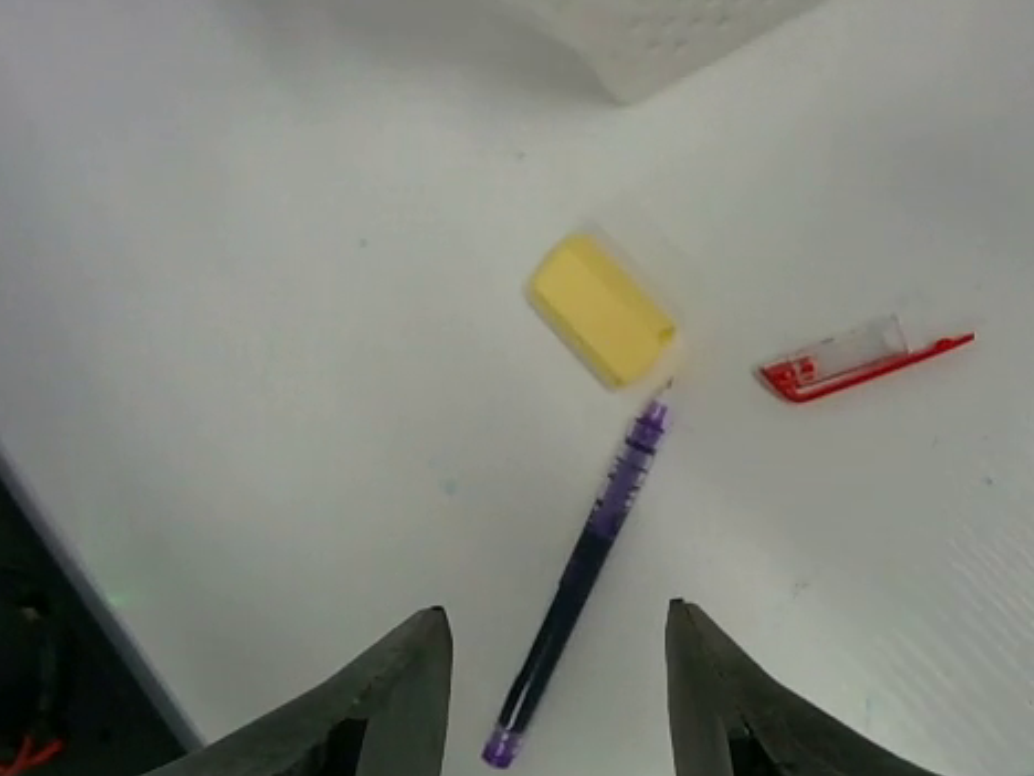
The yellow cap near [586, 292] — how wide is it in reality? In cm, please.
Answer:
Best guess: 2.5 cm.
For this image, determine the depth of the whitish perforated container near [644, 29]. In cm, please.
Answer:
It's about 20.2 cm away.
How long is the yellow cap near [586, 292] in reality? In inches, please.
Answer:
Roughly 1.6 in at its longest.
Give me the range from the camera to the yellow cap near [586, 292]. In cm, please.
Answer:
Maybe 23.4 cm.
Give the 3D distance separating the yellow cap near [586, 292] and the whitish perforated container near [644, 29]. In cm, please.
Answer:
approx 6.4 cm
